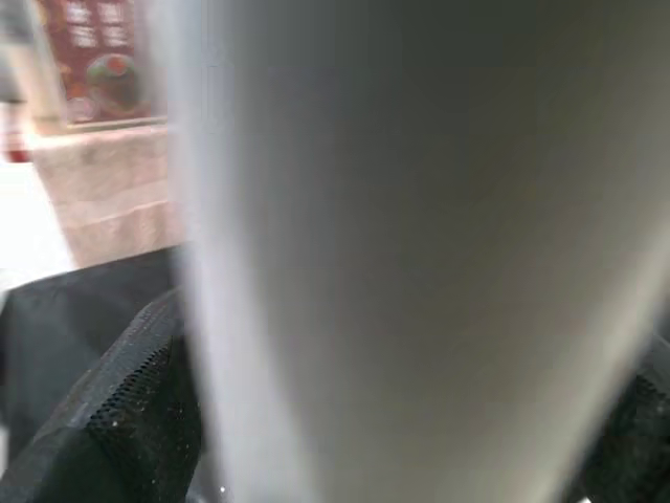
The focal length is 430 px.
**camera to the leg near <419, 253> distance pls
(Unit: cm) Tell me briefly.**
The leg near <419, 253> is at a depth of 4.5cm.

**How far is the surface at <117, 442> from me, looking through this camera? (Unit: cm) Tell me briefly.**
Along the camera's viewing axis, the surface at <117, 442> is 5.7cm out.

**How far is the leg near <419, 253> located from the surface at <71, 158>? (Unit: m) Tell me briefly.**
The vector from the leg near <419, 253> to the surface at <71, 158> has a length of 0.705m.

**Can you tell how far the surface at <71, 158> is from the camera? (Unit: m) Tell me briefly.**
The depth of the surface at <71, 158> is 0.616m.

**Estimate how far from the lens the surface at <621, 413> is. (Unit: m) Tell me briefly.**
The distance from the camera to the surface at <621, 413> is 0.062m.

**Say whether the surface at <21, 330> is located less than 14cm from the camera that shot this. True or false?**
false

